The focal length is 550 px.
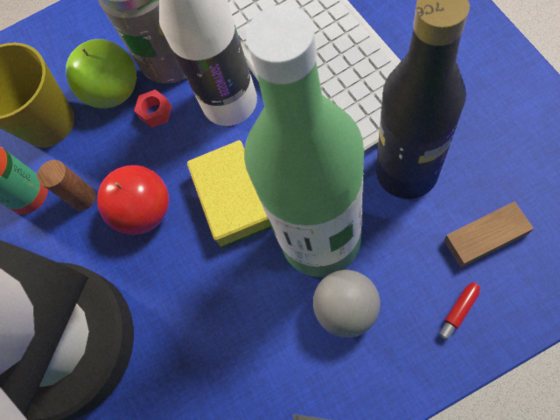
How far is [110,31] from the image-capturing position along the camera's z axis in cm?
63.7

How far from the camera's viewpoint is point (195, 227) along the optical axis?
0.54 m

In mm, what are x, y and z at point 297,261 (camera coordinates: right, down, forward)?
(15, 44, 471)

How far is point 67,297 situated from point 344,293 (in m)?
0.21

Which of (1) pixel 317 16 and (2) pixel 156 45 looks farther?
(1) pixel 317 16

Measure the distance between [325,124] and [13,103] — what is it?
1.417 feet

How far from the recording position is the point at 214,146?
22.31 inches

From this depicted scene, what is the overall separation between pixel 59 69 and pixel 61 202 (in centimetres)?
16.7

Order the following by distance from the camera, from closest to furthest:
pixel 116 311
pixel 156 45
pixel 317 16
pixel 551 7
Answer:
pixel 116 311, pixel 156 45, pixel 317 16, pixel 551 7

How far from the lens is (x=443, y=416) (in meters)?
1.17

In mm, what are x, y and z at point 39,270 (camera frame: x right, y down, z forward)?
(-168, 42, 381)

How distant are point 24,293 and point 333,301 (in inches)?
9.00

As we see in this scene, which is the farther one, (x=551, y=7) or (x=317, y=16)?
(x=551, y=7)

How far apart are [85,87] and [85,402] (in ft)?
0.98

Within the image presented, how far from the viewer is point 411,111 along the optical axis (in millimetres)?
383

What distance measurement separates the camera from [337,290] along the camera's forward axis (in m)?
0.44

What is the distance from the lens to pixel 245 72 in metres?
0.52

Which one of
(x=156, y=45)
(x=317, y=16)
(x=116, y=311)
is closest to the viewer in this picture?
(x=116, y=311)

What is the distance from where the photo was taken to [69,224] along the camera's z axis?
0.56 meters

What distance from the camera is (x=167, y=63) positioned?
56.2 centimetres

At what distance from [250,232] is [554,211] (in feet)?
0.92

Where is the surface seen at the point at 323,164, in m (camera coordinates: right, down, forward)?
(0.025, -0.026, 0.311)
